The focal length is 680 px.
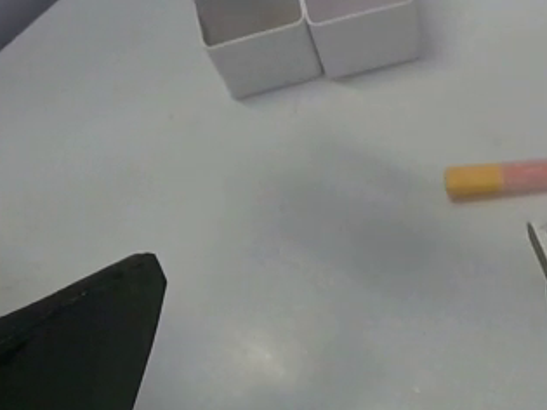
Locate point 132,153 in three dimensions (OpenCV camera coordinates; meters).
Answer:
(-0.128, -0.048, 0.660)

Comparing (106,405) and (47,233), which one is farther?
(47,233)

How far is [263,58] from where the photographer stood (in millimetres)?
615

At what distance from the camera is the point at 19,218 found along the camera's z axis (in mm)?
660

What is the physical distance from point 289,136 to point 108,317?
0.494 meters

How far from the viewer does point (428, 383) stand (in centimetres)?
45.9

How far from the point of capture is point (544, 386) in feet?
1.416

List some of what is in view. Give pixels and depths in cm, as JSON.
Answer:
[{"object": "orange-pink marker", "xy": [523, 176], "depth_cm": 50.2}]

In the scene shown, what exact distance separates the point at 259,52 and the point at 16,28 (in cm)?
39.7

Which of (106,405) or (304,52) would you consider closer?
(106,405)

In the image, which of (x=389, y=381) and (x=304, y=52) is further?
(x=304, y=52)

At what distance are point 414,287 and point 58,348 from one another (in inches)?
16.28

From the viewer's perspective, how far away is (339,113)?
0.609 meters

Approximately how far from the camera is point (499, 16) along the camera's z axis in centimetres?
61.5

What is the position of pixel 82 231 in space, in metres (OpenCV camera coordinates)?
(-0.164, 0.023, 0.627)

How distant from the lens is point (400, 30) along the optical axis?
58.3 centimetres

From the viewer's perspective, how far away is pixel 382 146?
22.69 inches

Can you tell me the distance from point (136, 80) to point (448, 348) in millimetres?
423
